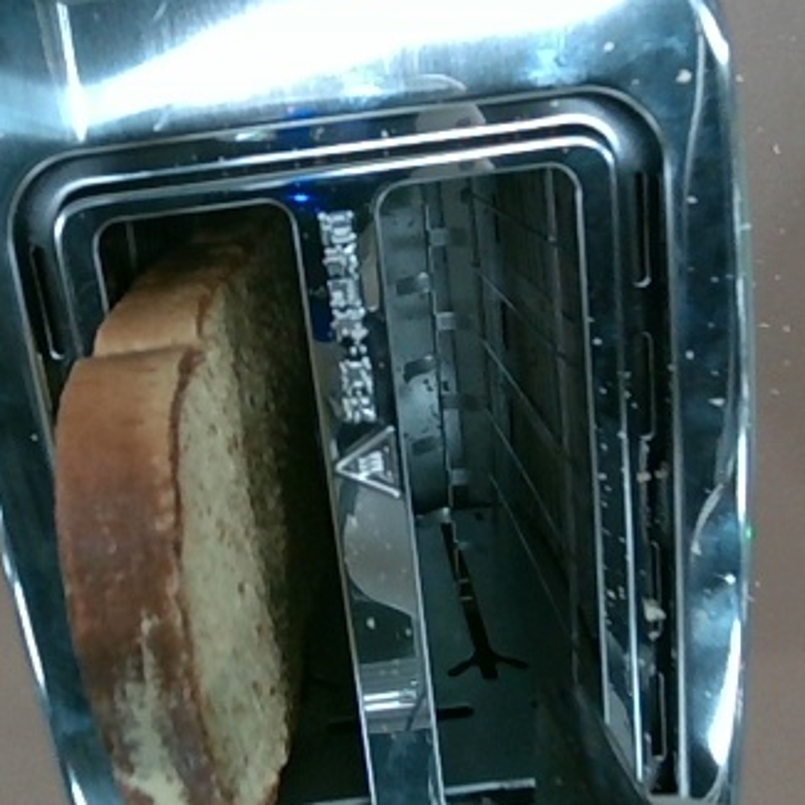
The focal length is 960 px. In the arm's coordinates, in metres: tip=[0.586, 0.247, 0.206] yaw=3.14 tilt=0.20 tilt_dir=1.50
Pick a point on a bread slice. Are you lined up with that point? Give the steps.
Bread slice: pixel (199, 531)
Going straight down, the gripper lands at: (268, 608)
Offset right in the image ≈ -0.009 m
Offset up in the image ≈ 0.032 m
Image right, in the arm's axes = (cos(yaw), sin(yaw)) = (cos(3.14), sin(3.14)) = (-1.000, 0.002)
Image up, in the arm's axes = (-sin(yaw), cos(yaw)) = (-0.002, -1.000)
Move = offset right × image right + offset up × image up = -0.009 × (-1.000, 0.002) + 0.032 × (-0.002, -1.000) = (0.009, -0.032) m
Target = tip + move = (0.586, 0.247) + (0.009, -0.032) = (0.595, 0.215) m
Length of the move = √(0.009² + (-0.032)²) = 0.033 m
Lined up (within 0.02 m)? 0.033 ≥ 0.02, so no
